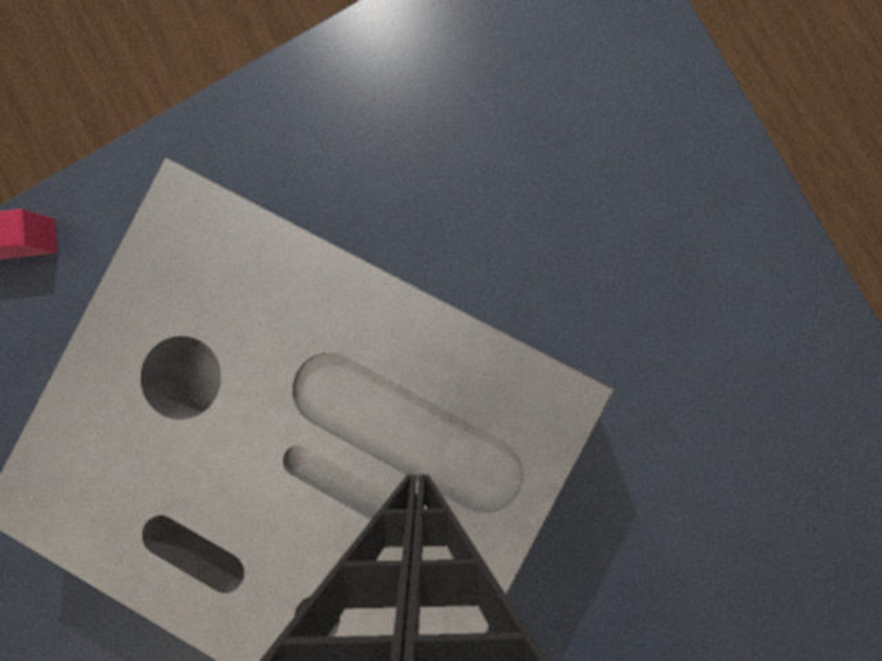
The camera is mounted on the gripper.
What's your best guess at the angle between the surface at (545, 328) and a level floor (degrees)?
0 deg
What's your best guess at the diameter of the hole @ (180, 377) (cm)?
3cm
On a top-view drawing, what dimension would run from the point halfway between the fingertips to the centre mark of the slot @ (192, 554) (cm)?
9cm
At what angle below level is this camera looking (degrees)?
86 deg
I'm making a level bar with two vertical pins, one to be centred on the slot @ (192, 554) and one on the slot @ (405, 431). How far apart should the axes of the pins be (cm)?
9cm
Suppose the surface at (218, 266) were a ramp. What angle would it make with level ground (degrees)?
0 deg
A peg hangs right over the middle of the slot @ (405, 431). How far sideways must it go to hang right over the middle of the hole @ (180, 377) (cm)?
9cm
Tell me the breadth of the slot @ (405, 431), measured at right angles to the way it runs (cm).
3cm
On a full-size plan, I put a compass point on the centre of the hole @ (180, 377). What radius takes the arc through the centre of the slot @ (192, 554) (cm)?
7cm
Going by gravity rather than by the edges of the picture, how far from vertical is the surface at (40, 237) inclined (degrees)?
0 deg
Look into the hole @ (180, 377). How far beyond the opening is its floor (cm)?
3cm
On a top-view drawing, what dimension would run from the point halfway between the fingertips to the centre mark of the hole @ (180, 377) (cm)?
10cm
